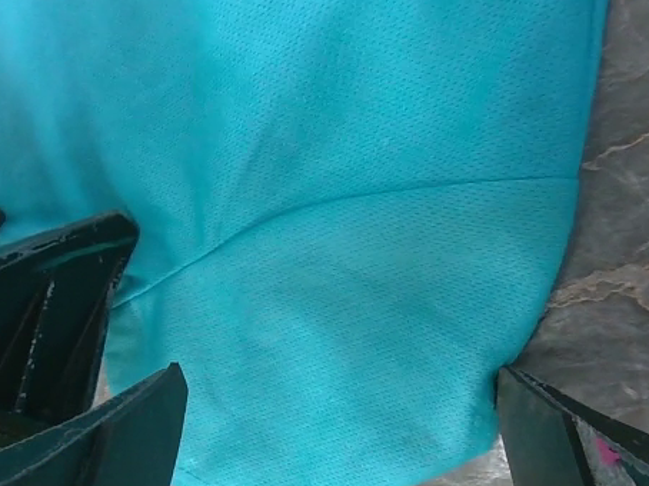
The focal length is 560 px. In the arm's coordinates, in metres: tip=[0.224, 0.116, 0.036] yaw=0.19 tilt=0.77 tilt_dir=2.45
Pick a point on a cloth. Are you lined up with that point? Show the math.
Cloth: pixel (336, 140)
Going straight down, the gripper lands at: (375, 356)
Error right in the image ≈ -0.014 m
Error up in the image ≈ 0.061 m
Image right, in the arm's axes = (cos(yaw), sin(yaw)) = (cos(0.19), sin(0.19)) = (0.982, 0.189)
Image up, in the arm's axes = (-sin(yaw), cos(yaw)) = (-0.189, 0.982)
Move = error right × image right + error up × image up = -0.014 × (0.982, 0.189) + 0.061 × (-0.189, 0.982) = (-0.025, 0.057) m
Target = tip + move = (0.224, 0.116) + (-0.025, 0.057) = (0.199, 0.173) m
Length of the move = √((-0.025)² + 0.057²) = 0.062 m
Lined up (within 0.02 m)? 0.062 ≥ 0.02, so no
